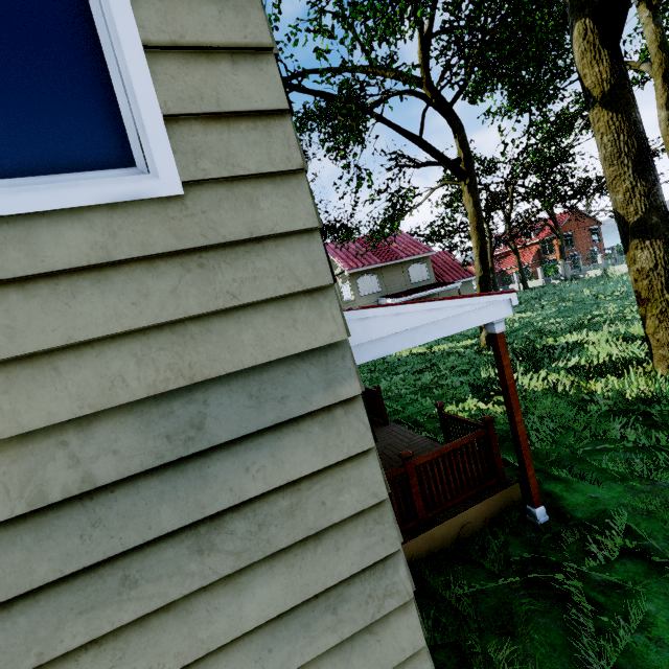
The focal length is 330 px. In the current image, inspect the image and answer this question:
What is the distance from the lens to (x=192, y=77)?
1293mm

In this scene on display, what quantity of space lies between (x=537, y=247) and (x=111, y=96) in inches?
2440

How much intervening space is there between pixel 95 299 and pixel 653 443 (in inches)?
309

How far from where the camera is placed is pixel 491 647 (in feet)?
10.5

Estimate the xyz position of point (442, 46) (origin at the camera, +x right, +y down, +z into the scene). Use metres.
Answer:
(3.65, -9.71, 11.28)

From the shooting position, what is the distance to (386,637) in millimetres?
1525

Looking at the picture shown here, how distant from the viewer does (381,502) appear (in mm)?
1534

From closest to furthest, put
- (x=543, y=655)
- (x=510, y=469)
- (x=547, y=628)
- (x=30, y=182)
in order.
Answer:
(x=30, y=182)
(x=543, y=655)
(x=547, y=628)
(x=510, y=469)

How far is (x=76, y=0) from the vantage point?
1.22 m

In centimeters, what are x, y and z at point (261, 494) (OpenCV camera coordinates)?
(-30, 65, 136)

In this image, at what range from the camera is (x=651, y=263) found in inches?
277

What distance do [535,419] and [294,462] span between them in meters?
7.47

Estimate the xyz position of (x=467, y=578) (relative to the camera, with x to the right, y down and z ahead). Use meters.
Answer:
(1.61, 2.94, 4.04)

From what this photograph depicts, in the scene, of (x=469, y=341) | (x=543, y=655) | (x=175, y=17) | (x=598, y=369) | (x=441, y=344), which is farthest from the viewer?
(x=441, y=344)

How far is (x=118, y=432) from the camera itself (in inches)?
47.1

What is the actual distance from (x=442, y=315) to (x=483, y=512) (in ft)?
9.77

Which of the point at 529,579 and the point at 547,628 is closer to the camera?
the point at 547,628

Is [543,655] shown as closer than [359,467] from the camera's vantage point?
No

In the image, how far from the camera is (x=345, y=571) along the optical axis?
1458mm

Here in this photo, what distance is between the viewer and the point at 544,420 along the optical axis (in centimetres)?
742

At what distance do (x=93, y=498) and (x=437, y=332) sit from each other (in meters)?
3.60

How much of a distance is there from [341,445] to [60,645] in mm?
1154
